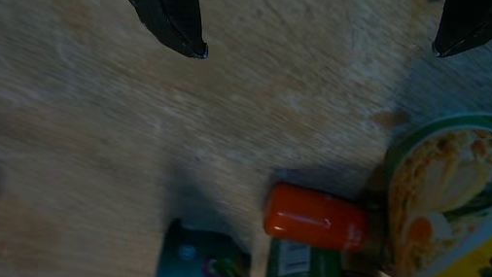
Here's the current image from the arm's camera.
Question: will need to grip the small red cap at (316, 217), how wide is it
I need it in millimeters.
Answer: 28 mm.

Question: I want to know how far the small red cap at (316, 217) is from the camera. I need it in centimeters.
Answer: 20.2 cm.

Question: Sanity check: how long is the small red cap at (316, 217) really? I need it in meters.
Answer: 0.057 m.

